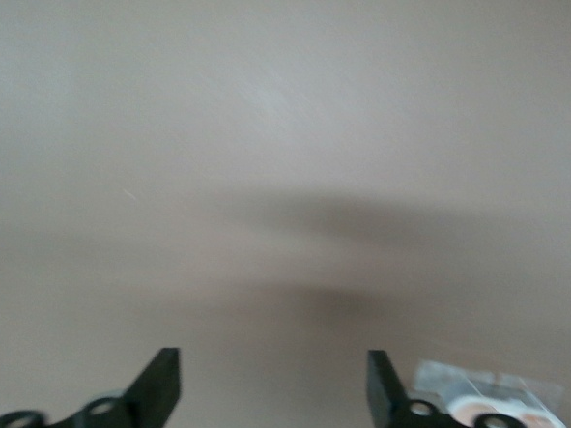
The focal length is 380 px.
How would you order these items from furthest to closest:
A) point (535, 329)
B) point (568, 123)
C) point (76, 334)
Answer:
1. point (76, 334)
2. point (535, 329)
3. point (568, 123)

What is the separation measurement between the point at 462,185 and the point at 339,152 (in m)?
0.107

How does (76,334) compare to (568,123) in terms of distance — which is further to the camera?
(76,334)

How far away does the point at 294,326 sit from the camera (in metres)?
0.348

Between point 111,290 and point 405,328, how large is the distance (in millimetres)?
279

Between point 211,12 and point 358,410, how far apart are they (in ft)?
1.254

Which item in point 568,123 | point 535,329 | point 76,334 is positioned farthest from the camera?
point 76,334

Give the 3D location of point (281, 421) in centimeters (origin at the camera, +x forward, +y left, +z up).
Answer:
(36.7, 0.4, -20.7)

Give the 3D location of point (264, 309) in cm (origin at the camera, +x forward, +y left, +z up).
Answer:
(34.9, 2.0, -8.9)

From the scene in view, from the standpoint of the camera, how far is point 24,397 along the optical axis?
39.1 cm

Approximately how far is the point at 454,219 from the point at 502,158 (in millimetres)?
63

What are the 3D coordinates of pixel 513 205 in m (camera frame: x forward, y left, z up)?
(0.309, -0.193, 0.007)

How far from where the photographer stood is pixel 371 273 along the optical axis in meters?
0.332

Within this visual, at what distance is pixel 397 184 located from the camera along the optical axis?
0.316 metres

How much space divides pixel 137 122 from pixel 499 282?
0.348m

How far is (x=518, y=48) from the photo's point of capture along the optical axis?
28.9 cm

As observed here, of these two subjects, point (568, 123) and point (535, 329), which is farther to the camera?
point (535, 329)

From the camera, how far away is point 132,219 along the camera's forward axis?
0.347 metres

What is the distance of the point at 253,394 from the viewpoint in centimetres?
36.5

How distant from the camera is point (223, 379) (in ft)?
1.198

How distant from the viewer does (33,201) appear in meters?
0.353

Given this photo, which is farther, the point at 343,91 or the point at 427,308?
the point at 427,308

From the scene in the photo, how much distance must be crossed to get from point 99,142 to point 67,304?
0.163 m
